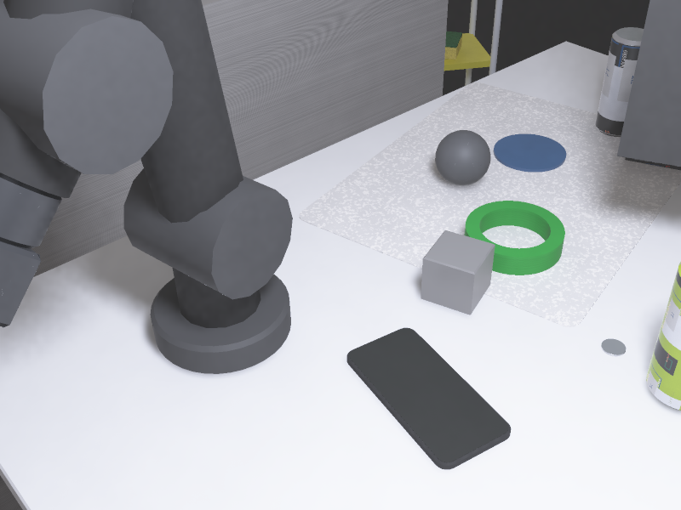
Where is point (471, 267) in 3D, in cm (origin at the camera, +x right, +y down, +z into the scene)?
(12.5, 1.2, 77.9)

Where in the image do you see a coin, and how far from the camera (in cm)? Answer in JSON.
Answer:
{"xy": [613, 347], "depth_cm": 76.4}

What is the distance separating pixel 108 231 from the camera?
4.098 feet

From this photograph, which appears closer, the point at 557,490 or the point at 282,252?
the point at 557,490

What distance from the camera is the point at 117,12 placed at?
510mm

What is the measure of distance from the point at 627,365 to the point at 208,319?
387 millimetres

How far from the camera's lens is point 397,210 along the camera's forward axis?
95.5 cm

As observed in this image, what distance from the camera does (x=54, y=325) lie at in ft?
2.65

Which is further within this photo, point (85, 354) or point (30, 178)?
point (85, 354)

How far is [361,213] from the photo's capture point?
3.121ft

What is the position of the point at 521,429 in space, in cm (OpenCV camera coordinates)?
(15.3, 14.8, 68.9)

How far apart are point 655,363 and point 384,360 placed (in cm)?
23.6

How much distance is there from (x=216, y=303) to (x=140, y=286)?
0.520ft

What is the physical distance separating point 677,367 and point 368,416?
0.857 feet

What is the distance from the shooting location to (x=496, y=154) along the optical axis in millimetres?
1046

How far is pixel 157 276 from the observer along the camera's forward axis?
0.87 m

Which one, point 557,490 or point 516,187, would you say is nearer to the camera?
point 557,490

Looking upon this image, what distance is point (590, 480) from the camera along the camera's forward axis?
25.44 inches
